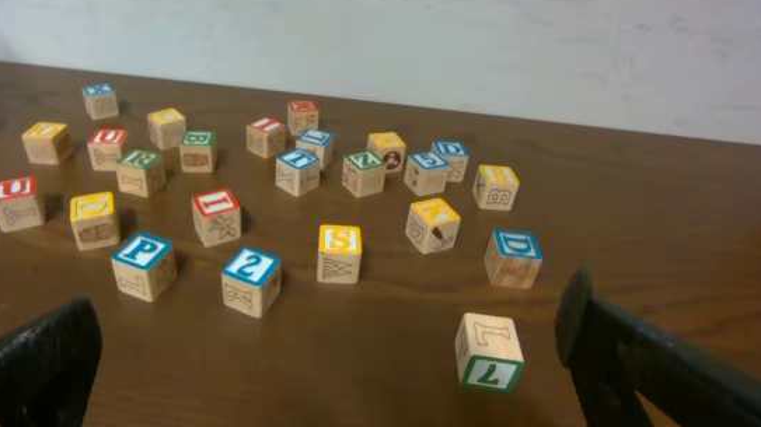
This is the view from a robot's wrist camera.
> Can the hand, opened 1.8 centimetres, get around the cube at x=487, y=343?
No
> Say which is more distant from the camera: the yellow block at x=91, y=205 or the cube at x=487, y=343.
The yellow block
